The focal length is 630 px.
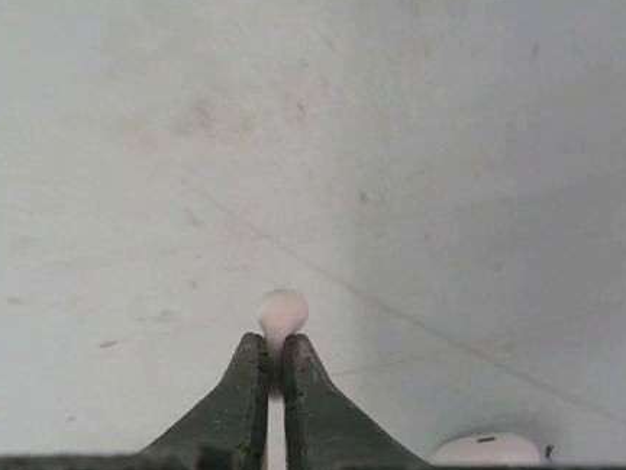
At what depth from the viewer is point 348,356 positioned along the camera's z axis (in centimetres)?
26.9

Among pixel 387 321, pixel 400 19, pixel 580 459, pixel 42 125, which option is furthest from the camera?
pixel 580 459

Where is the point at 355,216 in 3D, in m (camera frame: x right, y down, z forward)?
(0.017, -0.007, 0.257)

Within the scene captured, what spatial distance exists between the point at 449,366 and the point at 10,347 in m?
0.186

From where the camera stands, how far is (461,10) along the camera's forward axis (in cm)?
24.9

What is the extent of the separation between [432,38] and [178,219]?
0.121m

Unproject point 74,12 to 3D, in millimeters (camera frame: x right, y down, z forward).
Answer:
(-84, -78, 218)

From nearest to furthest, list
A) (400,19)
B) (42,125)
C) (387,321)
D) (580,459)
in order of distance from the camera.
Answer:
(42,125)
(400,19)
(387,321)
(580,459)

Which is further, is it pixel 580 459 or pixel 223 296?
pixel 580 459

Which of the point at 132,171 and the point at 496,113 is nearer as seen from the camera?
the point at 132,171

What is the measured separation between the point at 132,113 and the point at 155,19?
3.4 cm

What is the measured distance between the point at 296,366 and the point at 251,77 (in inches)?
5.82

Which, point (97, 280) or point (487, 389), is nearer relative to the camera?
point (97, 280)

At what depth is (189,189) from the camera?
0.239 metres

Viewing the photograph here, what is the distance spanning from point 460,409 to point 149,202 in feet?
0.551

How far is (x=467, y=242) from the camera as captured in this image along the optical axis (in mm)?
271

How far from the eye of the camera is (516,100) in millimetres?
262

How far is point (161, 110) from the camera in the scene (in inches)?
9.11

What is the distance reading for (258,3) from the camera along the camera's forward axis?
232mm

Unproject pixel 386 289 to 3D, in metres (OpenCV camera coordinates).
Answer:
(0.031, 0.023, 0.267)

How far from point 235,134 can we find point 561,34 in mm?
138

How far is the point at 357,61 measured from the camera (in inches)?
9.61

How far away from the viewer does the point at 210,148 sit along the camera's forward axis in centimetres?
23.8
